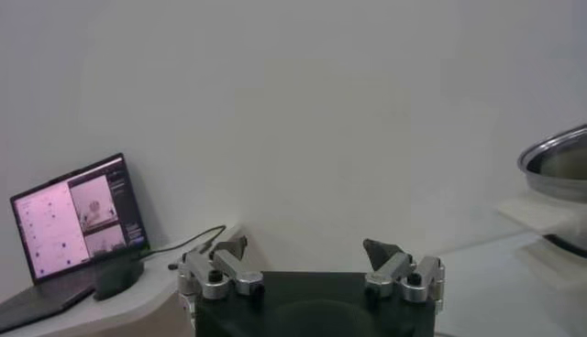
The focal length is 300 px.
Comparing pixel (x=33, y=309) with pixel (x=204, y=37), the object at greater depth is pixel (x=204, y=37).
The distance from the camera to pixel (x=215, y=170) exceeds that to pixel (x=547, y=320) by 0.323 m.
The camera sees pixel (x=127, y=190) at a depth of 0.745 m.
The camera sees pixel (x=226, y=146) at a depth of 0.707 m.
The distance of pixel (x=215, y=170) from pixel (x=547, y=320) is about 0.646 m.
